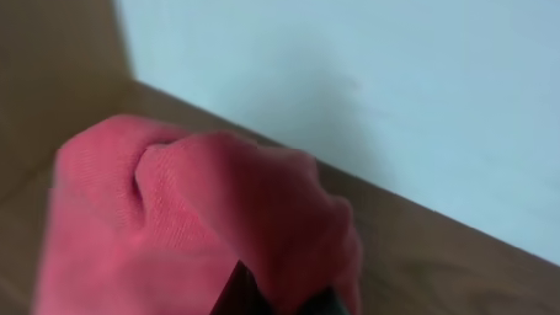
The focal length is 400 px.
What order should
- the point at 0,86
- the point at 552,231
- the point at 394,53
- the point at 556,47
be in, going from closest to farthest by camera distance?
the point at 556,47, the point at 394,53, the point at 0,86, the point at 552,231

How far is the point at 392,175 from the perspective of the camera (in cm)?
56.2

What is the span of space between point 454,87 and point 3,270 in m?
0.558

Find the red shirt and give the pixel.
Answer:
(180,222)

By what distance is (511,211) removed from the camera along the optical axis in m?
0.511

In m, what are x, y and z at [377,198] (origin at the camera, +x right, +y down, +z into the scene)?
(0.143, 0.060, 0.593)

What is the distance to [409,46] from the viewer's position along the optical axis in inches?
15.87

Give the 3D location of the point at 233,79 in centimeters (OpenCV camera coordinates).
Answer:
(-6.6, -11.1, 56.1)

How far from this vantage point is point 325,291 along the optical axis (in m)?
0.075

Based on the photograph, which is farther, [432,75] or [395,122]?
[395,122]

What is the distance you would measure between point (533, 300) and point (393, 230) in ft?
0.639

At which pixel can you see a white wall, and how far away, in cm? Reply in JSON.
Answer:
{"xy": [437, 97], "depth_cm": 43.3}

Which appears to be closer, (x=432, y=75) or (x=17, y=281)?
(x=432, y=75)

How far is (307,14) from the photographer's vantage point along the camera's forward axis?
42.9 cm

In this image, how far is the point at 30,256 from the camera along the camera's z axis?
0.492 metres

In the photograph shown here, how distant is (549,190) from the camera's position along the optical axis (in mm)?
461

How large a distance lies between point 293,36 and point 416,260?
13.20 inches

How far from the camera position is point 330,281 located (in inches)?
3.13

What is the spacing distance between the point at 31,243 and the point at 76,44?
0.866ft
